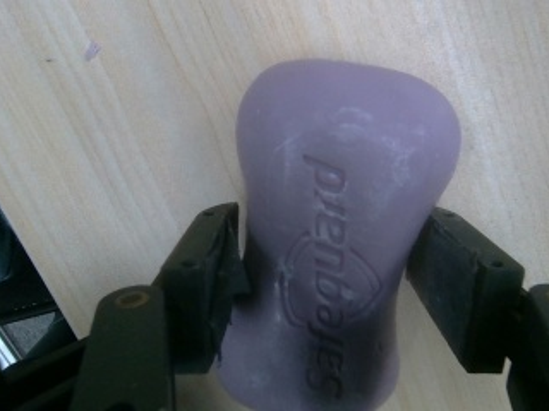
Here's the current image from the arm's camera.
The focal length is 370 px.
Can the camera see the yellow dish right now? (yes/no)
no
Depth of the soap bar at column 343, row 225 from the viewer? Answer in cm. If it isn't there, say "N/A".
8.5 cm
